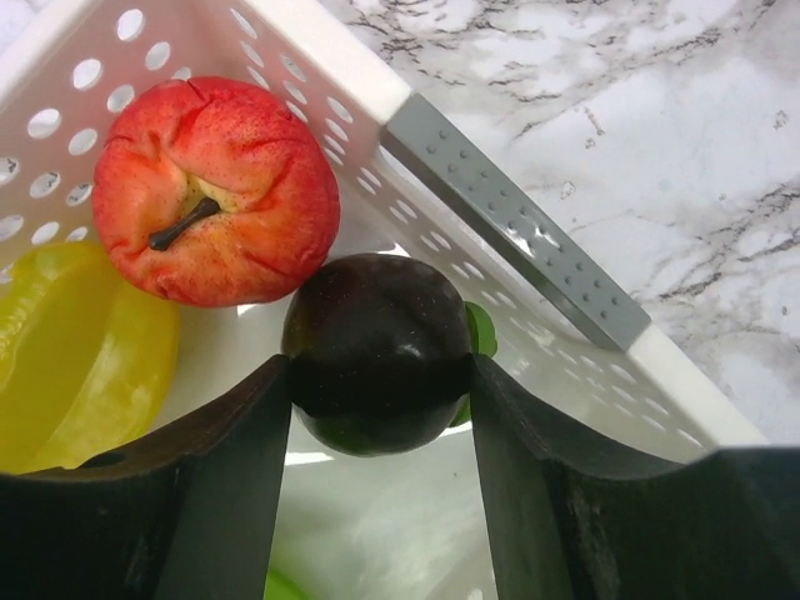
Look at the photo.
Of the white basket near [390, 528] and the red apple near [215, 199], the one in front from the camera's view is the red apple.
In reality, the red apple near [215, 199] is 6.1cm wide.
